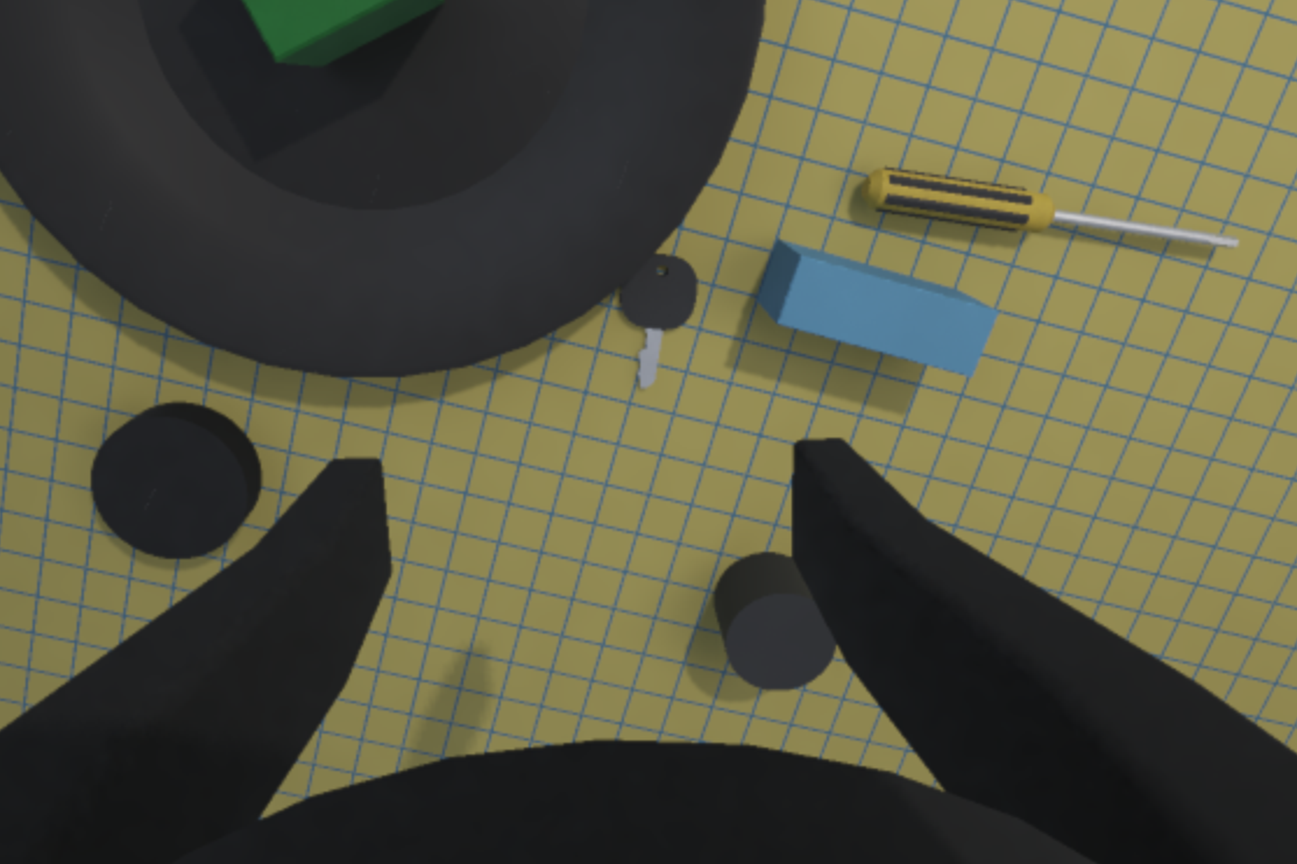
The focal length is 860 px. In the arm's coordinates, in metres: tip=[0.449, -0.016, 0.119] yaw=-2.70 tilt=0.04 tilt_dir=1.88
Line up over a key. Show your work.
Key: pixel (657, 306)
Where the gripper would land: (583, 297)
Offset right in the picture ≈ 0.025 m
Offset up in the picture ≈ -0.010 m
Picture right, in the arm's axes = (cos(yaw), sin(yaw)) = (cos(-2.70), sin(-2.70)) = (-0.904, -0.427)
Picture up, in the arm's axes = (-sin(yaw), cos(yaw)) = (0.427, -0.904)
Move = offset right × picture right + offset up × picture up = 0.025 × (-0.904, -0.427) + (-0.010) × (0.427, -0.904) = (-0.027, -0.002) m
New position = tip + move = (0.449, -0.016) + (-0.027, -0.002) = (0.422, -0.018) m
Distance to move = √((-0.027)² + (-0.002)²) = 0.027 m
Lined up before moving (within 0.02 m)? 0.027 ≥ 0.02, so no
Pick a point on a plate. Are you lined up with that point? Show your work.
Plate: pixel (404, 138)
Where the gripper would land: (583, 297)
Offset right in the picture ≈ -0.057 m
Offset up in the picture ≈ 0.051 m
Picture right, in the arm's axes = (cos(yaw), sin(yaw)) = (cos(-2.70), sin(-2.70)) = (-0.904, -0.427)
Picture up, in the arm's axes = (-sin(yaw), cos(yaw)) = (0.427, -0.904)
Move = offset right × picture right + offset up × picture up = -0.057 × (-0.904, -0.427) + 0.051 × (0.427, -0.904) = (0.073, -0.022) m
New position = tip + move = (0.449, -0.016) + (0.073, -0.022) = (0.522, -0.038) m
Distance to move = √(0.073² + (-0.022)²) = 0.076 m
Lined up (within 0.02 m)? 0.076 ≥ 0.02, so no
